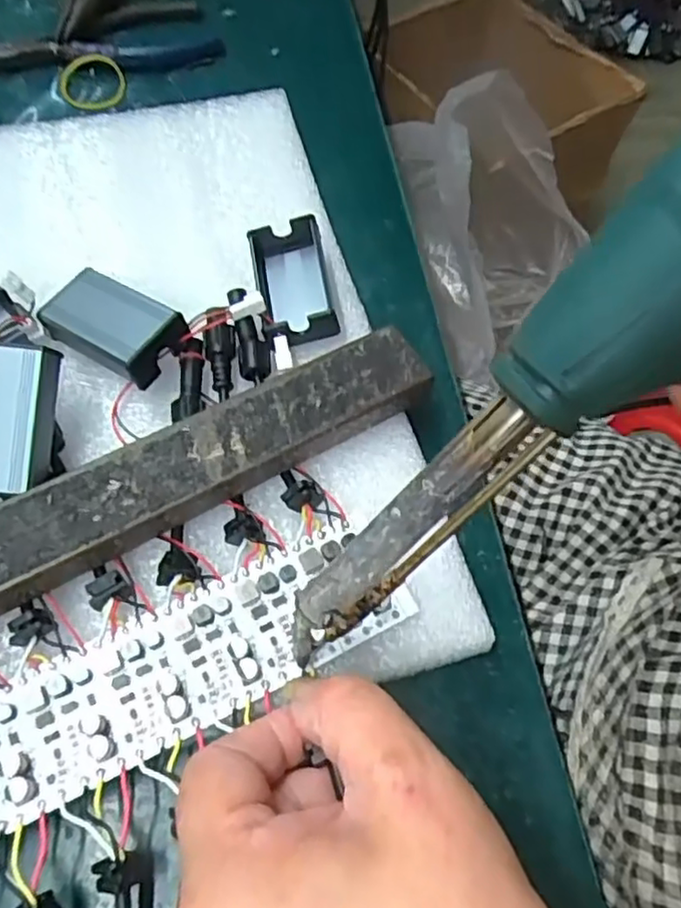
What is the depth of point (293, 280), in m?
0.269
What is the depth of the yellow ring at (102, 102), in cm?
35.6
